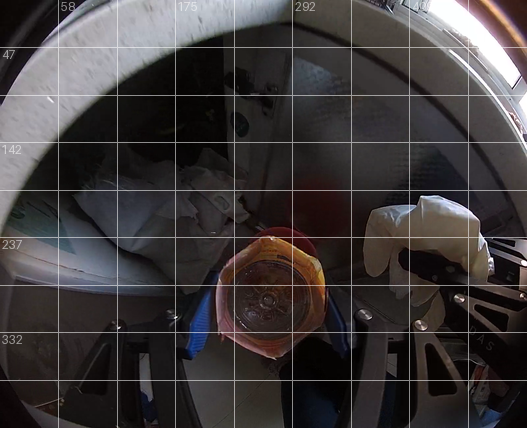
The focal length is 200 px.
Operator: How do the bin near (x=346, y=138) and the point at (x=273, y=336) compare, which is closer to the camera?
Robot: point at (x=273, y=336)
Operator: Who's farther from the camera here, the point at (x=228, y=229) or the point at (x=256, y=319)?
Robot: point at (x=228, y=229)
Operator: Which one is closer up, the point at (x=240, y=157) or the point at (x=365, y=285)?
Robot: point at (x=240, y=157)
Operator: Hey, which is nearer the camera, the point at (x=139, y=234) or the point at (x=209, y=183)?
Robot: point at (x=139, y=234)
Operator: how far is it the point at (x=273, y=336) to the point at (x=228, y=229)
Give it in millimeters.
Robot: 595
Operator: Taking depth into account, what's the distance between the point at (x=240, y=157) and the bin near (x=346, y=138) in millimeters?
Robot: 272
